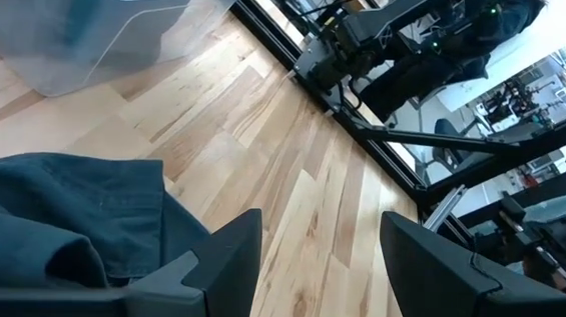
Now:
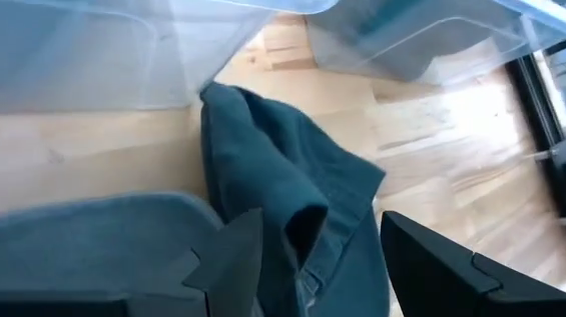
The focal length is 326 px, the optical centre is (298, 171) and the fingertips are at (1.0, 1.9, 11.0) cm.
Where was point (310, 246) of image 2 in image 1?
[94, 272]
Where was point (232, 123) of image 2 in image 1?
out of view
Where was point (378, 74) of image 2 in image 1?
[115, 74]
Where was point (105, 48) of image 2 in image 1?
out of view
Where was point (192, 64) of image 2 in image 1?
out of view
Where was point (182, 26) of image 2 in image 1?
out of view
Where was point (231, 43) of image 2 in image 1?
out of view
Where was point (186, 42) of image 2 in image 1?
out of view
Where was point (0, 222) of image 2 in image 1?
out of view
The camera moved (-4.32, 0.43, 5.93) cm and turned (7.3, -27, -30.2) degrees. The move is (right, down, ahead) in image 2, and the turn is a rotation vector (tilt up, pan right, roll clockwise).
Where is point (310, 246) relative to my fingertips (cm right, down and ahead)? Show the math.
Match in image 1: (94, 272)
Lens distortion: small
With the camera's turn undone = (94, 272) rotated by (-7.3, 27, 30.2) degrees = (233, 231)
Shift in x = 233 - 310 = -77 px
Pixels from centre = 233 - 298 = -65 px
Depth = (focal length * move right - pixels from centre * move ahead) / shift = (326 * (-4.32) - (-65) * 5.93) / (-77) = (-1408.32 - (-385.45)) / (-77) = -1022.87 / (-77) = 13.3 cm
Right of the camera = (x - centre x) * depth / focal length = (310 - 298) * 13.3 / 326 = 0.5 cm
Down from the camera = (y - centre y) * depth / focal length = (246 - 171) * 13.3 / 326 = 3.1 cm
From the fingertips = (right, down, depth) - fingertips = (0.5, 3.1, 13.3) - (1.0, 1.9, 11.0) = (-0.5, 1.2, 2.3) cm
Would closing now pinch that exact spot? no
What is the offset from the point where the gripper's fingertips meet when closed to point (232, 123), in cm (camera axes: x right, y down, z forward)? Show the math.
Match in image 1: out of view, so can't triangulate
Depth ~ 16.6 cm
Right of the camera = (x - centre x) * depth / focal length = (232 - 298) * 16.6 / 326 = -3.4 cm
Down from the camera = (y - centre y) * depth / focal length = (123 - 171) * 16.6 / 326 = -2.4 cm
From the fingertips = (right, down, depth) - fingertips = (-3.4, -2.4, 16.6) - (1.0, 1.9, 11.0) = (-4.4, -4.3, 5.6) cm
Would closing now pinch that exact spot? no
